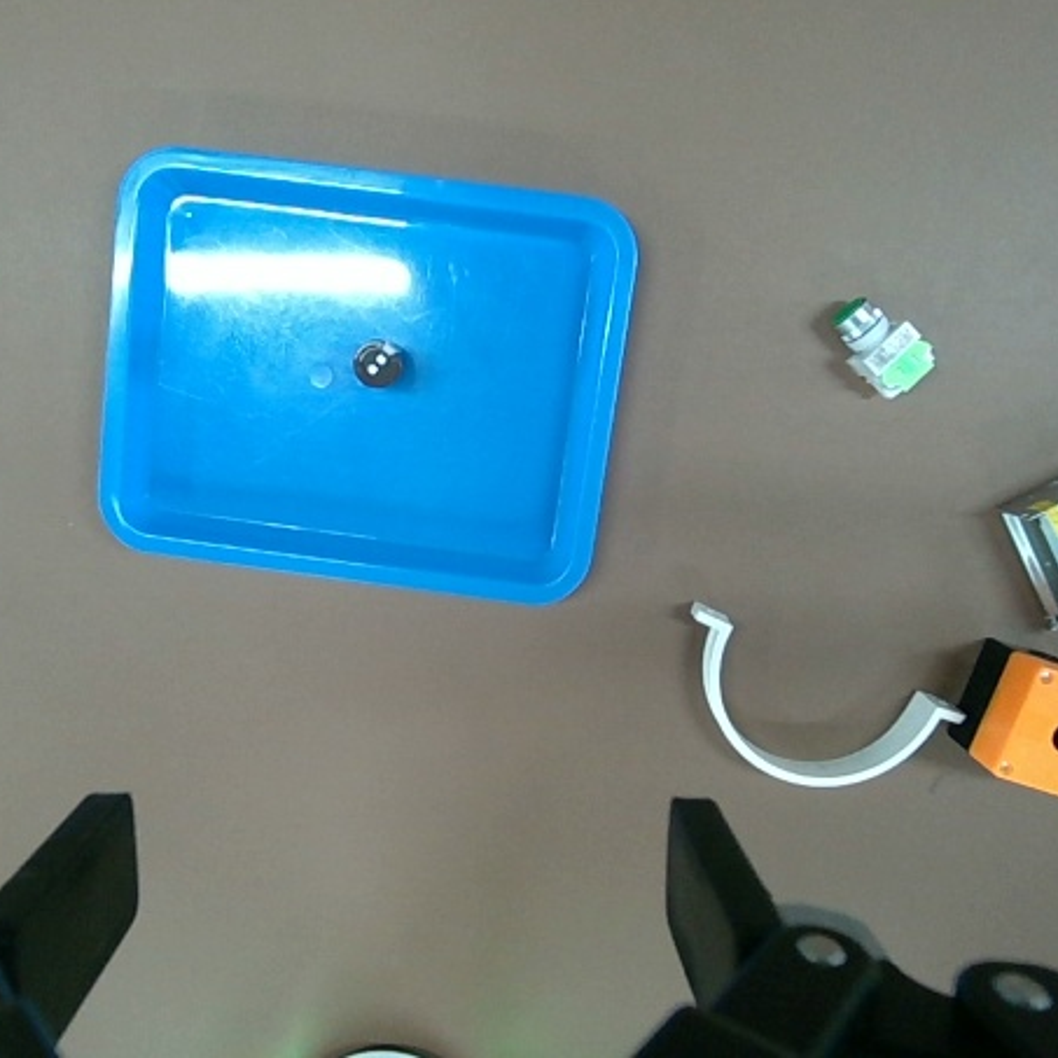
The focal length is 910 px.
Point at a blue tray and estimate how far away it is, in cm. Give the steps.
Pixel: (260, 449)
Endpoints: (110, 340), (612, 407)
Span in pixels = √((612 - 110)² + (407 - 340)²) = 506 px
Actual span ≈ 33.1 cm
Depth = focal length × actual span / span in pixels = 910 × 33.1 / 506 = 59.5 cm
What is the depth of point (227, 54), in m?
0.583
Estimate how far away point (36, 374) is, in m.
0.621
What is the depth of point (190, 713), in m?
0.657
